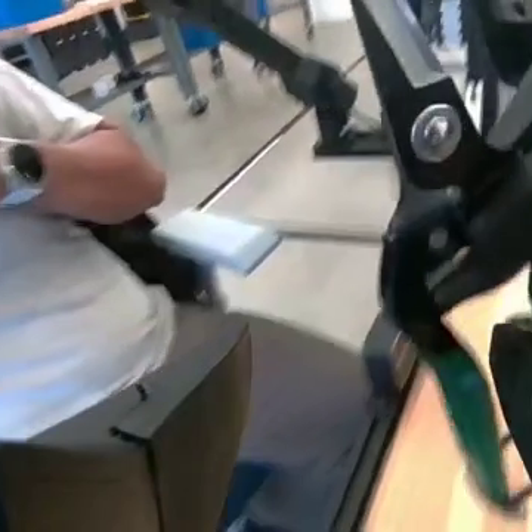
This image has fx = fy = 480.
- Tell me how to nudge the arm so it's aiming right at the pivot screw.
- I'd say 8 millimeters right and 48 millimeters up.
- How far apart sideways are the gripper tips and the green handles, and in what direction?
- 22 millimeters right, roughly.
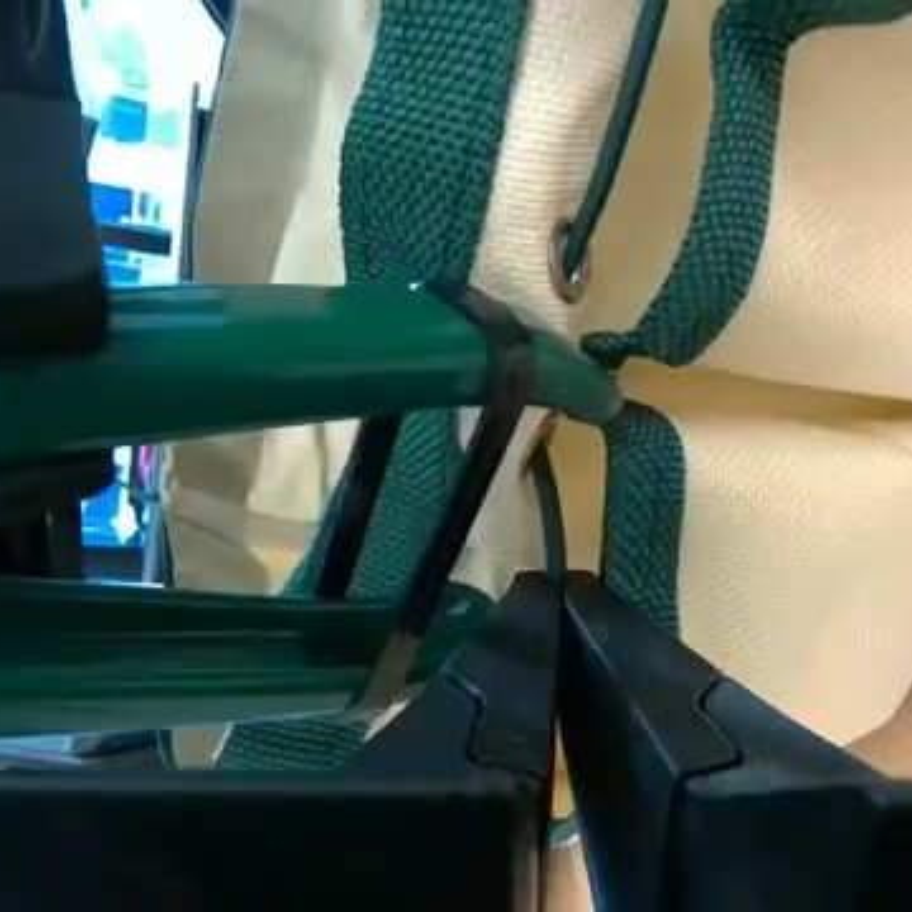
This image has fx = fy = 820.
- Tell me how to nudge the arm so it's aiming right at the held shears at pixel [163, 355].
- I'd say 39 millimeters left and 39 millimeters up.
